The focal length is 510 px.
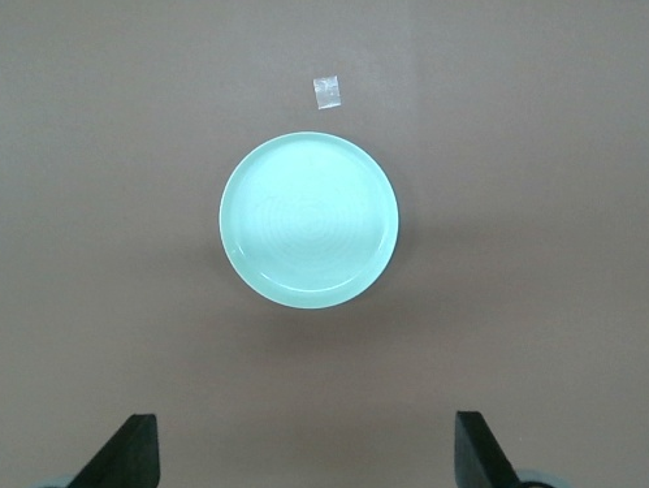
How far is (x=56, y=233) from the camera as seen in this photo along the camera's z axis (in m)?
0.55

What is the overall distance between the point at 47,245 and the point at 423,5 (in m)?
0.47

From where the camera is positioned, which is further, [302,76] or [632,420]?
[632,420]

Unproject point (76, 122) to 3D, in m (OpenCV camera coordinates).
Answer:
(-0.256, -0.125, 0.522)

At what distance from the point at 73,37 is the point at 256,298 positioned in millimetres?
325

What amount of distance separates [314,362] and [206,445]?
16.4 centimetres

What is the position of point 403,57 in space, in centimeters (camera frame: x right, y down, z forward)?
(8.0, -18.7, 50.0)

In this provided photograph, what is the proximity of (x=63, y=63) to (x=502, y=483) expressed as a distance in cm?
55.3

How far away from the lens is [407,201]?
0.53 meters

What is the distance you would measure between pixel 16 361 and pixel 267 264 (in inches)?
12.17

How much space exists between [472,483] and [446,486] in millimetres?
528

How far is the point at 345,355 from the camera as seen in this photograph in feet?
1.86

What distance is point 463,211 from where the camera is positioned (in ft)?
1.74

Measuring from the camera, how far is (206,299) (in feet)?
1.83

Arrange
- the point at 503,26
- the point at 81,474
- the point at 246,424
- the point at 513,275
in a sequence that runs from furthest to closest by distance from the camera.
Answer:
the point at 246,424 → the point at 513,275 → the point at 503,26 → the point at 81,474

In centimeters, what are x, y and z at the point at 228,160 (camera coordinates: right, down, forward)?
(-10.0, -8.7, 52.6)

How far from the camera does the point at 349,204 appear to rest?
53.0 centimetres

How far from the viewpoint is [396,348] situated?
56.4 cm

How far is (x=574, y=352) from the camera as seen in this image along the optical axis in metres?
0.56

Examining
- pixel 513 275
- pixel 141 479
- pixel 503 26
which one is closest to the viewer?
pixel 141 479

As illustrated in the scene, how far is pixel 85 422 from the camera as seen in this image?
592 millimetres

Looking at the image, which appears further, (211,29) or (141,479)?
(211,29)

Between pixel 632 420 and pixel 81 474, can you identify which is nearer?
pixel 81 474
